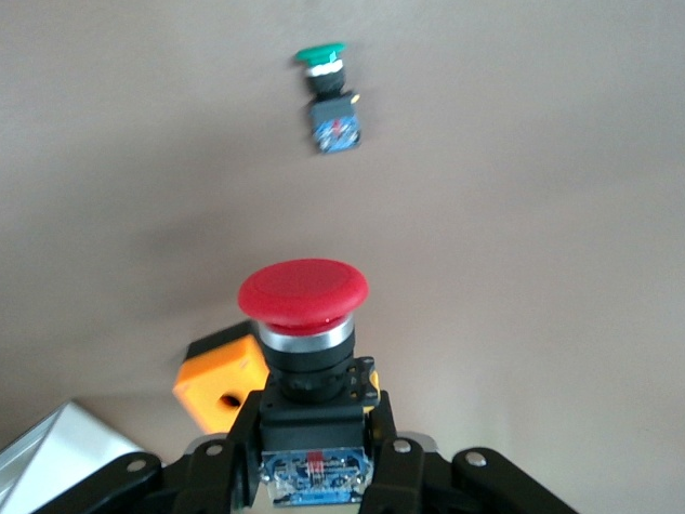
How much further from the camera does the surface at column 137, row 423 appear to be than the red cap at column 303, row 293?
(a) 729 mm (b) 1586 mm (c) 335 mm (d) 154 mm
(c) 335 mm
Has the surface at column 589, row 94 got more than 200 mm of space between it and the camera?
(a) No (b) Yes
(b) Yes
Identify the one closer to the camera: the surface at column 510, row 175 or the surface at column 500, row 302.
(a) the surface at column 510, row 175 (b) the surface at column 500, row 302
(a) the surface at column 510, row 175
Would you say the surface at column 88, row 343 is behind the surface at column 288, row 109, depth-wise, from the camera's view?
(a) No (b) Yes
(b) Yes
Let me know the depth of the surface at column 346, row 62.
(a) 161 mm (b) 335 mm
(b) 335 mm
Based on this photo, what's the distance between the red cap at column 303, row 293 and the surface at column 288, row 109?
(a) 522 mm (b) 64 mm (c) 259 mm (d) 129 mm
(c) 259 mm
